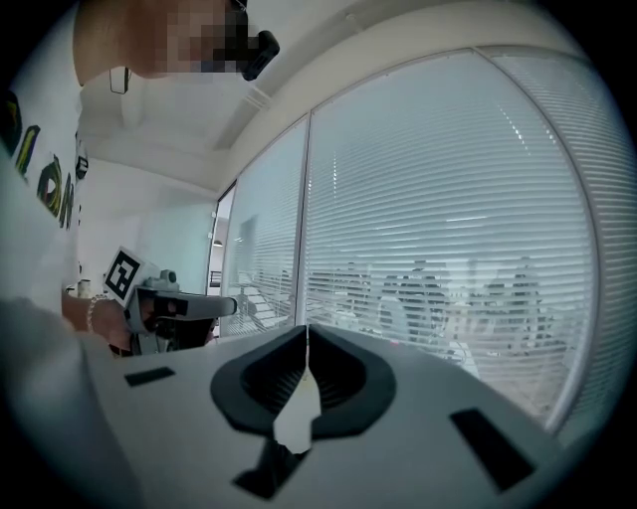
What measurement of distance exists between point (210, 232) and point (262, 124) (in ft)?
5.818

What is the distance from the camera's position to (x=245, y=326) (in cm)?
102.1

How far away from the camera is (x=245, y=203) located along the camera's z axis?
1307 mm

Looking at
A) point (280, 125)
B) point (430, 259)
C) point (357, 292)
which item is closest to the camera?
point (430, 259)

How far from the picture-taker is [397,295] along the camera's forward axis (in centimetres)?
45.1

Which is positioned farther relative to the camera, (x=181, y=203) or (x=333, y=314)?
(x=181, y=203)

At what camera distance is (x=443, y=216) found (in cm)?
38.3

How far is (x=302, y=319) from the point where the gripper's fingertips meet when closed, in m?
0.621

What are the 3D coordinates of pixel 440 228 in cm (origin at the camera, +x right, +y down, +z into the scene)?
(38.0, -7.4, 38.7)

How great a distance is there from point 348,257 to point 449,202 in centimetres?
40.5

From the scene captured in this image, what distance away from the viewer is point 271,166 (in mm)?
1105

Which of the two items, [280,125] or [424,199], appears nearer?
[424,199]

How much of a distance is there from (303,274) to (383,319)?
405 mm

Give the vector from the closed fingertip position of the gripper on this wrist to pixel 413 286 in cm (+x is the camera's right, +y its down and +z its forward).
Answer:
(31.0, 5.7, 31.7)

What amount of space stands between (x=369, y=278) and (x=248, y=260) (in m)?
0.932

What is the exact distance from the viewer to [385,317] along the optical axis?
0.463 m

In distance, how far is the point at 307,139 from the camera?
33.93 inches

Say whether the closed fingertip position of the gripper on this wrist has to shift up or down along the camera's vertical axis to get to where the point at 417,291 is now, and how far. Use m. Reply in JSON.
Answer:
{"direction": "down", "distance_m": 0.072}

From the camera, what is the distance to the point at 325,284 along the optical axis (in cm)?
63.5

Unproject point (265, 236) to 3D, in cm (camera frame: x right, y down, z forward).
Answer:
(-35.9, -10.9, 98.8)

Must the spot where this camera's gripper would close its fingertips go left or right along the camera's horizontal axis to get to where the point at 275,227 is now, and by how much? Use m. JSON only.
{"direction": "left", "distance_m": 0.264}

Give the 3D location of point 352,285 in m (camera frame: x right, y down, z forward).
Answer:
(0.133, 0.129, 0.558)

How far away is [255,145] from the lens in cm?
142.4

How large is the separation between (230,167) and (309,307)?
94.21 inches

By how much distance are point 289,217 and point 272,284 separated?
0.412 m

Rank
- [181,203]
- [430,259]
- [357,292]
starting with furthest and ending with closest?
[181,203], [357,292], [430,259]

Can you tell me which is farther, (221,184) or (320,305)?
(221,184)
